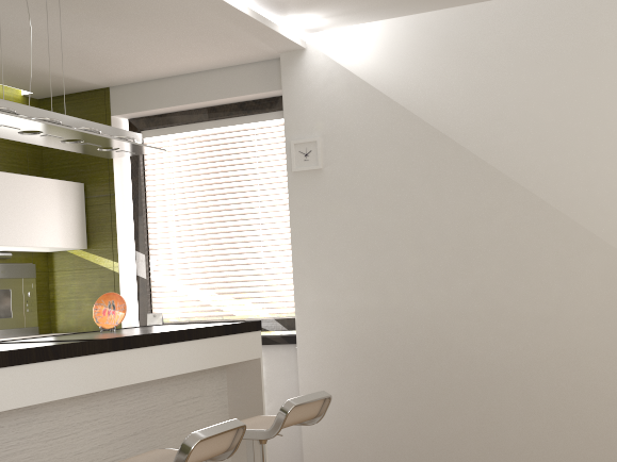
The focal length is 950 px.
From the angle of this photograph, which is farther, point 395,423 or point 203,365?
point 395,423

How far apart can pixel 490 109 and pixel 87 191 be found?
2.64 metres

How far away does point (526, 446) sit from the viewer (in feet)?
16.3

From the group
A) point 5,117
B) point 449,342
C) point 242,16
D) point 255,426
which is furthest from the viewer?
point 449,342

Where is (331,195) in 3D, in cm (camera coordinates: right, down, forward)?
(13, -20, 540)

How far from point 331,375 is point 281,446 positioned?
1.92ft

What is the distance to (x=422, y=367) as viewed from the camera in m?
5.18

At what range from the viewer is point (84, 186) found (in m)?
6.14

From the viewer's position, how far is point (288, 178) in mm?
5502

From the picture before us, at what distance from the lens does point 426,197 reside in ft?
17.1

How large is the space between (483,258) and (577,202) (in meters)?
0.55

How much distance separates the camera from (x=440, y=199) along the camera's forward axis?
518 centimetres

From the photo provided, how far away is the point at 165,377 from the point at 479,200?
6.67 feet

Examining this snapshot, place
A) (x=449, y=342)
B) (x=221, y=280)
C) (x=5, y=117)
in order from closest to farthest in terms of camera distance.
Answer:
(x=5, y=117)
(x=449, y=342)
(x=221, y=280)

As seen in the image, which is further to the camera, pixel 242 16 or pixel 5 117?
pixel 242 16

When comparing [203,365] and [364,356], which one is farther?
[364,356]

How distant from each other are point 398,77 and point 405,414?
186 cm

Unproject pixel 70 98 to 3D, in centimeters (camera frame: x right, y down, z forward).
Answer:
(-158, -88, 620)

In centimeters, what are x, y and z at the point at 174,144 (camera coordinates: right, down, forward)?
(-88, -57, 614)

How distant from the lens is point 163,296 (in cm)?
612

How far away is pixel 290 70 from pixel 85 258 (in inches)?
72.7

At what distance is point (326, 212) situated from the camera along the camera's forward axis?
213 inches

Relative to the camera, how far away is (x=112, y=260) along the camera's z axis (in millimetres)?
6041
